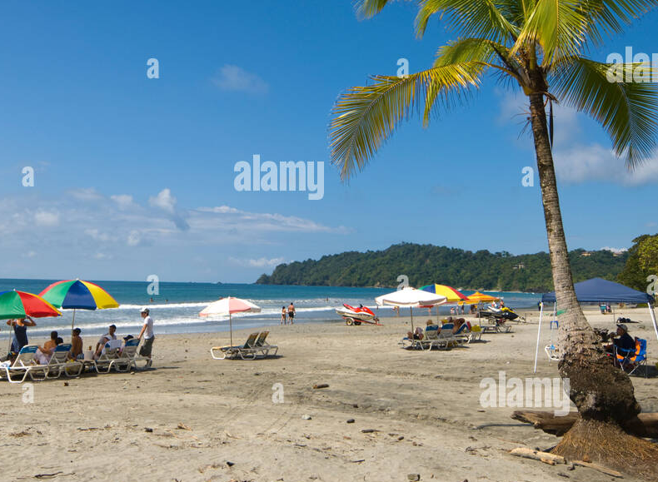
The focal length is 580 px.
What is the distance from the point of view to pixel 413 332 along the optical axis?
2332 centimetres

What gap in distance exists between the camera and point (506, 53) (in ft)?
25.3

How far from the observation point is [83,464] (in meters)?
6.12

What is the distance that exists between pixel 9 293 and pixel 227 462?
9.05m

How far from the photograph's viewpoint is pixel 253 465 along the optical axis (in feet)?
20.5

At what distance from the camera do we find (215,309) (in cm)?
1727

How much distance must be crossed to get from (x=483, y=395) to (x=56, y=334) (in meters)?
10.9

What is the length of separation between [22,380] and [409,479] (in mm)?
10714

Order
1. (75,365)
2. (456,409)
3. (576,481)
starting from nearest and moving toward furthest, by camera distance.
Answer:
(576,481) < (456,409) < (75,365)

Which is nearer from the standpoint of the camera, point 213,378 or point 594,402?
point 594,402

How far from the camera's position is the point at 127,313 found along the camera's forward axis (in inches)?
2165

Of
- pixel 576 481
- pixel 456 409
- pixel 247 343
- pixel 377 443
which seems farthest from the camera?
pixel 247 343

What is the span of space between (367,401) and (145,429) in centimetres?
456

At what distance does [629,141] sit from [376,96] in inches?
149

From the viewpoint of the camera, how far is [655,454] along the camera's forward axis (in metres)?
7.05

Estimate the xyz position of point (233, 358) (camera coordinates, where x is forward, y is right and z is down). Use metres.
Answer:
(19.40, -3.21, 3.91)

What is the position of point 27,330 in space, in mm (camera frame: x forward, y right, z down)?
(33650, -18018, 5338)

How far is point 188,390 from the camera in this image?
1265 centimetres

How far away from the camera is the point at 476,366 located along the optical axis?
55.3 ft

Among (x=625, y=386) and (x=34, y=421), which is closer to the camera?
(x=625, y=386)

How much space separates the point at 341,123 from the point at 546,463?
4676mm

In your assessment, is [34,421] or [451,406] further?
[451,406]

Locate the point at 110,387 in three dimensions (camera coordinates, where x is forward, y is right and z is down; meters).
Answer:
(12.83, -4.92, 3.28)
